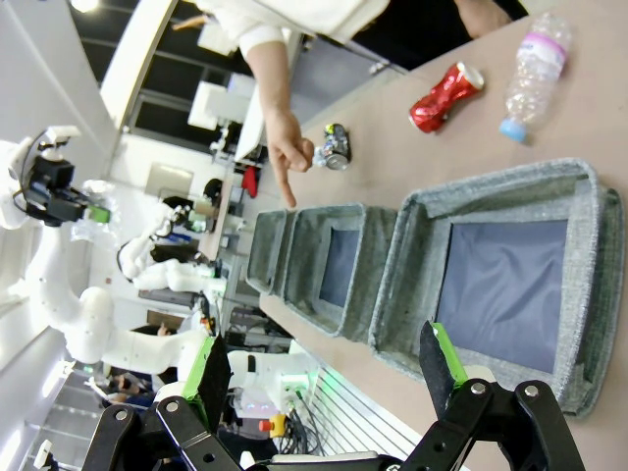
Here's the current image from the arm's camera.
Out of pixel (110, 24) and pixel (79, 58), which is closer in?

pixel (79, 58)

Report the depth value at pixel (535, 244). I need it in m.

0.33 meters

what's the real distance pixel (110, 24) to pixel (535, 244)
I need it in m.

6.02 meters

Depth-wise, which is further back, pixel (138, 277) or pixel (311, 80)?

pixel (311, 80)

Less than 0.3 meters from the camera: is that where pixel (502, 71) is? (Y/N)

N

What is the distance between the camera and pixel (257, 336)? I need it in m.

2.57 meters

